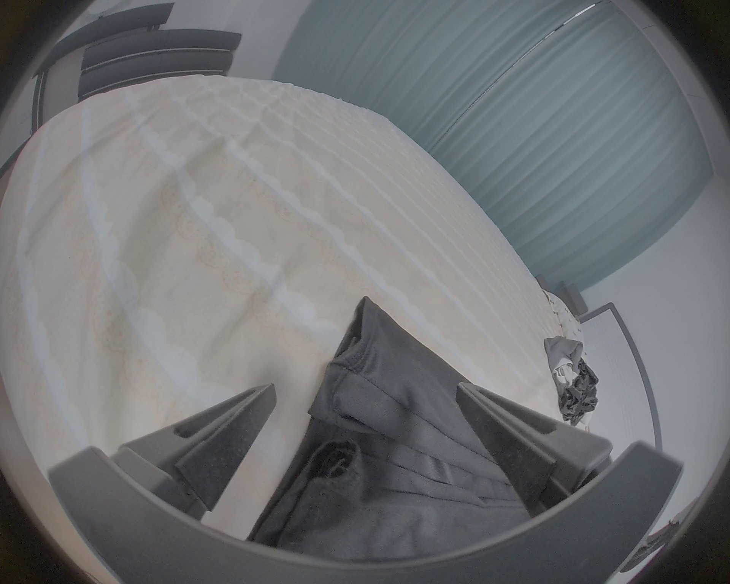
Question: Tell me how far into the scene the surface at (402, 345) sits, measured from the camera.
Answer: Close to 0.157 m.

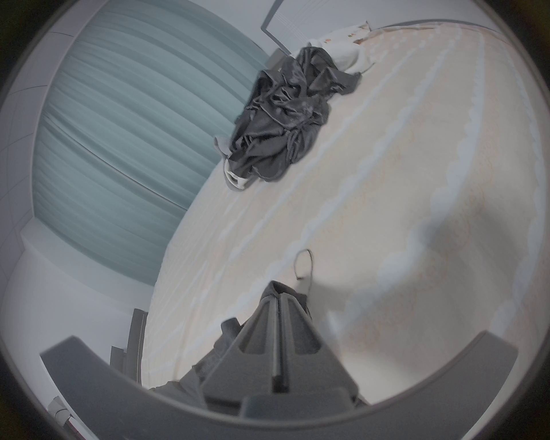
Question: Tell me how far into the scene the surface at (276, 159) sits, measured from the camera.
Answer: Close to 0.229 m.

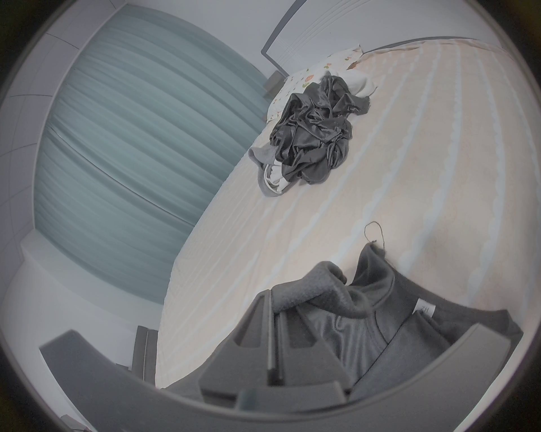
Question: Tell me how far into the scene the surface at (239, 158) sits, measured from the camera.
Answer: Close to 1.438 m.

